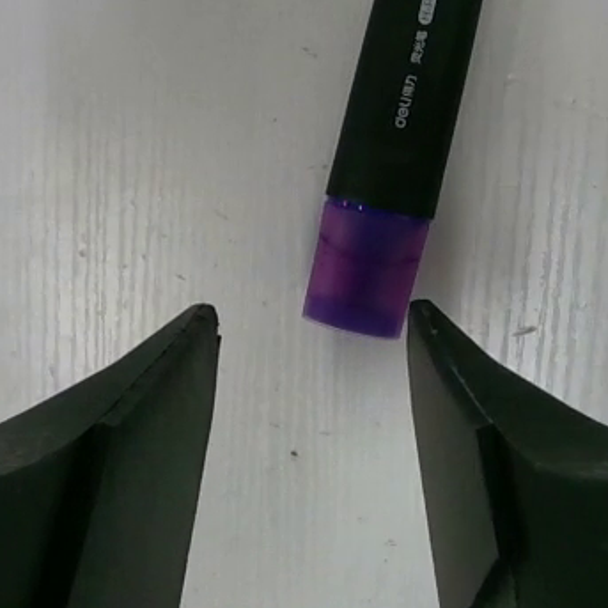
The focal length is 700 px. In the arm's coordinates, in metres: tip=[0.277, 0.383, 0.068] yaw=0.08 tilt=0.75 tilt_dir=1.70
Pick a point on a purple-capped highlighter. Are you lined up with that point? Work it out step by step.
Purple-capped highlighter: pixel (387, 174)
Going straight down, the gripper lands at: (321, 289)
Offset right in the picture ≈ 0.016 m
Offset up in the picture ≈ 0.030 m
Picture right, in the arm's axes = (cos(yaw), sin(yaw)) = (cos(0.08), sin(0.08)) = (0.997, 0.080)
Picture up, in the arm's axes = (-sin(yaw), cos(yaw)) = (-0.080, 0.997)
Move = offset right * picture right + offset up * picture up = 0.016 * (0.997, 0.080) + 0.030 * (-0.080, 0.997) = (0.014, 0.031) m
Goal = tip + move = (0.277, 0.383) + (0.014, 0.031) = (0.291, 0.414) m
Length of the move = sqrt(0.014^2 + 0.031^2) = 0.034 m
Lined up (within 0.02 m)? 0.034 >= 0.02, so no
